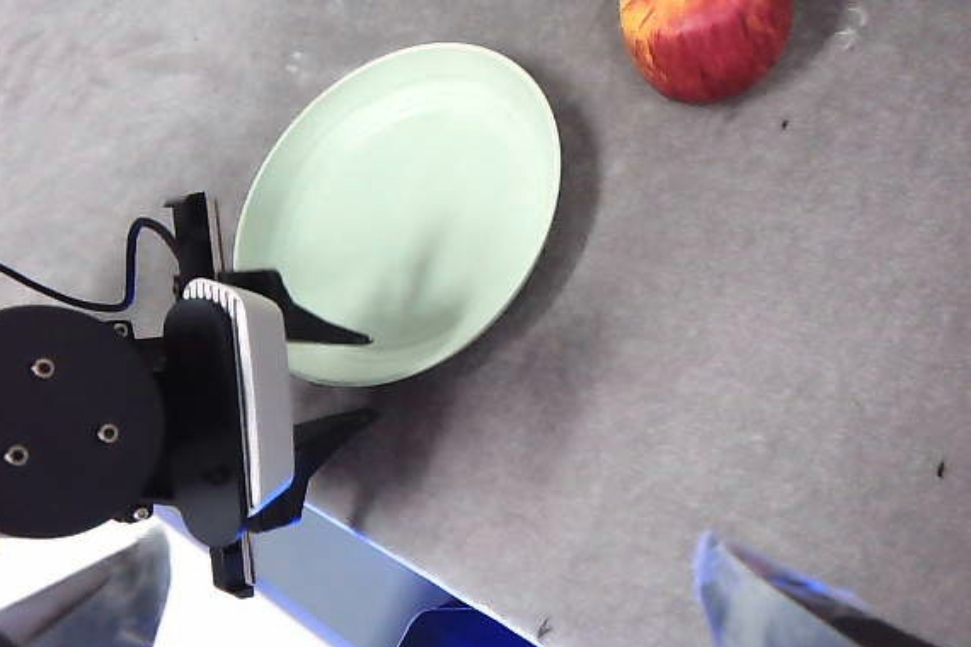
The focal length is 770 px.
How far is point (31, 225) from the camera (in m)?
0.60
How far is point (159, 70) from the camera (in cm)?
58.3
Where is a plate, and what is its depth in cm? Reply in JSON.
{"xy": [407, 188], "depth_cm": 43.7}
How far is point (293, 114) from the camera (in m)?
0.50
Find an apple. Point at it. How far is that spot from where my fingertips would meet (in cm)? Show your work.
Where the fingertips would meet: pixel (438, 554), depth: about 13.4 cm
Apple: pixel (702, 40), depth: about 31.7 cm
Forward = object depth - fingertip depth = 31.7 - 13.4 = 18.3 cm
Right of the fingertips: about 10.8 cm
Down from the fingertips: about -17.7 cm
Total distance = sqrt(forward^2 + right^2 + down^2) = sqrt(18.3^2 + 10.8^2 + (-17.7)^2) = 27.7 cm
